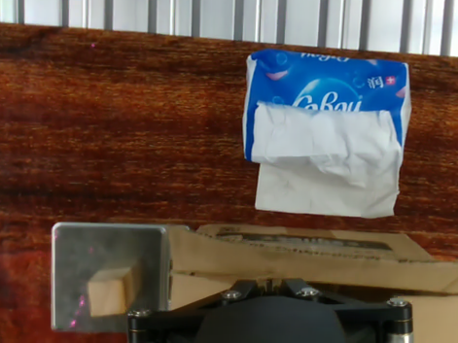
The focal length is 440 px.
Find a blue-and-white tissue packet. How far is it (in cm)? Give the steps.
Position in the image: (329, 108)
Opposite edges: (243, 128), (404, 139)
Apparent size = sqrt((404 - 243)^2 + (139 - 128)^2) = 161 px
Physical size ≈ 14.2 cm
Depth = focal length * physical size / apparent size = 440 * 14.2 / 161 = 38.8 cm
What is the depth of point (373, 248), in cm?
39.3
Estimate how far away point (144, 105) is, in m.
0.421
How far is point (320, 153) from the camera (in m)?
0.384
